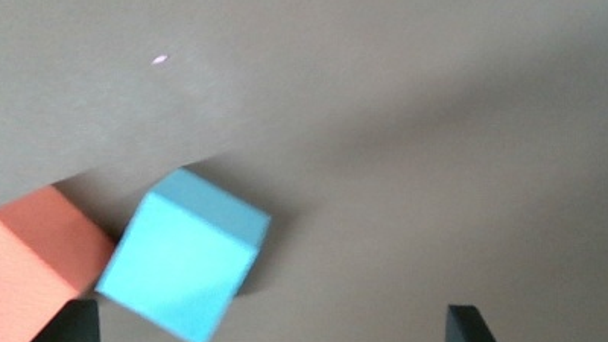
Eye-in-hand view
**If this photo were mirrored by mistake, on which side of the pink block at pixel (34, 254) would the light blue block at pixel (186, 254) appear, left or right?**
left

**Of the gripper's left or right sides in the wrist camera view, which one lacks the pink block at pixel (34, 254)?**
right

